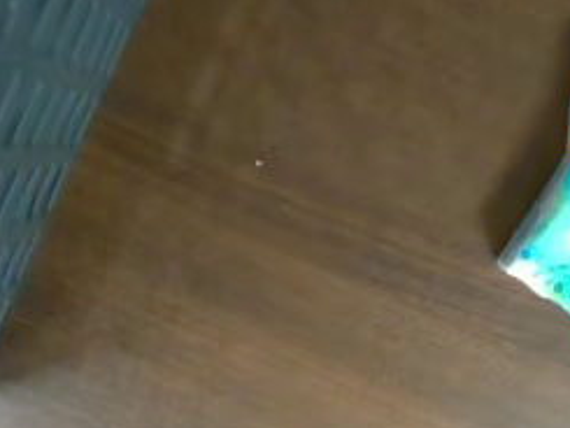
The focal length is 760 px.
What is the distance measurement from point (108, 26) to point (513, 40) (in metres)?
0.212

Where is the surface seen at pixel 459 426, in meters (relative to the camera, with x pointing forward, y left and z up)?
(0.417, -0.098, -0.120)

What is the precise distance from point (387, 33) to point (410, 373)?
0.189m

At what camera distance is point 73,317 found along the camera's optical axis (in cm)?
43.5

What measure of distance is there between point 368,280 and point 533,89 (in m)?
0.140

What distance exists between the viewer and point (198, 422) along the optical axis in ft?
1.414

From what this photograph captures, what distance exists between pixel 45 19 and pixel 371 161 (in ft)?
0.655

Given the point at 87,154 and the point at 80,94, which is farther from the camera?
the point at 87,154

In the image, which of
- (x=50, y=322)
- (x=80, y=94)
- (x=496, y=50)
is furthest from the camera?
(x=50, y=322)

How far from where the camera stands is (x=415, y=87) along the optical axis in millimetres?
412

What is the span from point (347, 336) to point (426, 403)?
2.31 inches

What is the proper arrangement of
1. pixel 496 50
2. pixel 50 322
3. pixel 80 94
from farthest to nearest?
pixel 50 322 → pixel 496 50 → pixel 80 94

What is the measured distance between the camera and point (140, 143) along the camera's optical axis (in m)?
0.427

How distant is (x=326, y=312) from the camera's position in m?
0.421

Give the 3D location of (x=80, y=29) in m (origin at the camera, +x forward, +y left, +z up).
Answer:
(0.316, 0.082, 0.075)

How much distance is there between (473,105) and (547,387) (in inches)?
6.42

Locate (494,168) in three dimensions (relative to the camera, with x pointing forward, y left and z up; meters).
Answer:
(0.409, -0.116, 0.025)

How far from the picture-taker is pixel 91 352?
435mm

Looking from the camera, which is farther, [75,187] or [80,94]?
[75,187]

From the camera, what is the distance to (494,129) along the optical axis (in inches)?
16.07

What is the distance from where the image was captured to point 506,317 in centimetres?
41.1

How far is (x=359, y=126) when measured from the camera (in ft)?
1.363

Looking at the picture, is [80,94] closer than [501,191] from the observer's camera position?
Yes
